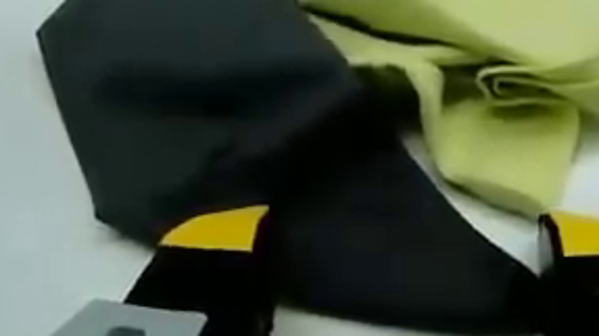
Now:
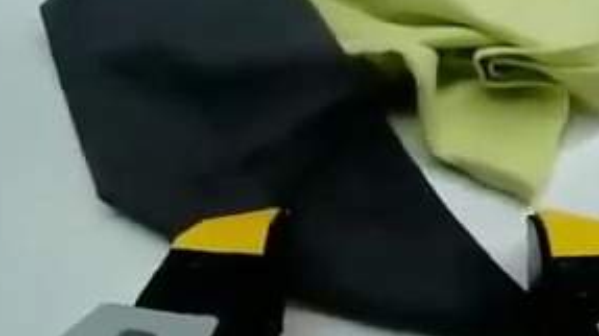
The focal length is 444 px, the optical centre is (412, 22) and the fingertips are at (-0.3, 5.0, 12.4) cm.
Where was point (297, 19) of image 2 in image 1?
[294, 37]
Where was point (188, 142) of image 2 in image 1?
[187, 162]
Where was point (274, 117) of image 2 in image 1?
[273, 136]
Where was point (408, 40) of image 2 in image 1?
[409, 57]
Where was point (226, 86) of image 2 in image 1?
[223, 106]
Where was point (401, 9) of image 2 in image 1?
[398, 26]
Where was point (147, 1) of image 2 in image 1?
[143, 22]
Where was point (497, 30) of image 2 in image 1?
[491, 45]
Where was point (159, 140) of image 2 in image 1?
[157, 160]
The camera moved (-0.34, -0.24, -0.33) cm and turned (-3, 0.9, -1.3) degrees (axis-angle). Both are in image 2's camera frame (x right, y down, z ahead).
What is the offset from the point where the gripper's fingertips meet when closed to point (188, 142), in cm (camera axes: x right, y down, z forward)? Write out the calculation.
Same point in image 1: (187, 162)
Lens distortion: too large to triangulate
Depth ≈ 13.1 cm
Right of the camera ≈ -7.5 cm
Down from the camera ≈ 4.0 cm
From the fingertips = (right, down, depth) - fingertips = (-7.5, 4.0, 13.1) - (-0.3, 5.0, 12.4) = (-7.2, -1.0, 0.7) cm
Between the fingers? no
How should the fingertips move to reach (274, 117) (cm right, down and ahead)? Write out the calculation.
Same point in image 1: (273, 136)
Lens distortion: too large to triangulate
Depth ≈ 13.5 cm
Right of the camera ≈ -4.4 cm
Down from the camera ≈ 3.0 cm
From the fingertips = (right, down, depth) - fingertips = (-4.4, 3.0, 13.5) - (-0.3, 5.0, 12.4) = (-4.1, -2.0, 1.1) cm
Between the fingers? no
